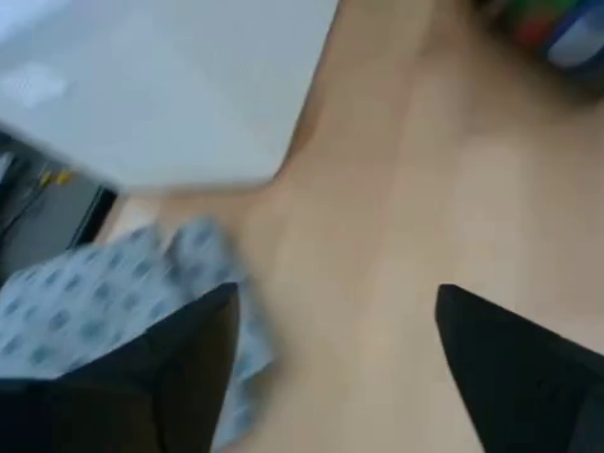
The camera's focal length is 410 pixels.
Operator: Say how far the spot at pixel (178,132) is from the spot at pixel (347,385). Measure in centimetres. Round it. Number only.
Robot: 23
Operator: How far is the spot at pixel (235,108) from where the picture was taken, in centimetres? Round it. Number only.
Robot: 32
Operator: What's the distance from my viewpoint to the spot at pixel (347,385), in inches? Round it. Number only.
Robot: 10
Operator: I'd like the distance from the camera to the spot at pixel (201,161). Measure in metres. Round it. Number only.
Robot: 0.37
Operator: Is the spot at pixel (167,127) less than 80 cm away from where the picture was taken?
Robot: Yep.
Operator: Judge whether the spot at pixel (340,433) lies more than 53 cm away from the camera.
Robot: Nope.
